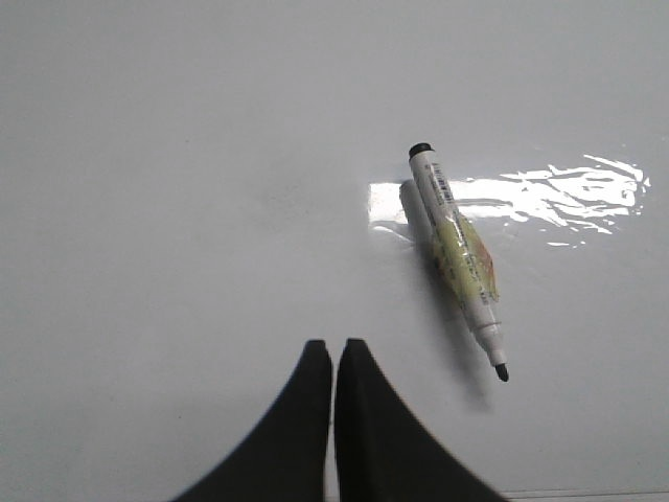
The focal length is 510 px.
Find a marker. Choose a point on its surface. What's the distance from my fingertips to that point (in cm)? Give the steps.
Where the fingertips would meet: at (333, 376), depth ≈ 11.6 cm
Marker: at (463, 260), depth ≈ 25.7 cm
Forward = object depth − fingertip depth = 25.7 − 11.6 = 14.1 cm
Right of the fingertips ≈ 6.4 cm
Down from the fingertips ≈ -1.8 cm
Straight-line distance = √(forward² + right² + down²) = √(14.1² + 6.4² + (-1.8)²) = 15.6 cm
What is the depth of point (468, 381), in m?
0.258
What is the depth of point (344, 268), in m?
0.280
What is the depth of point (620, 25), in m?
0.353
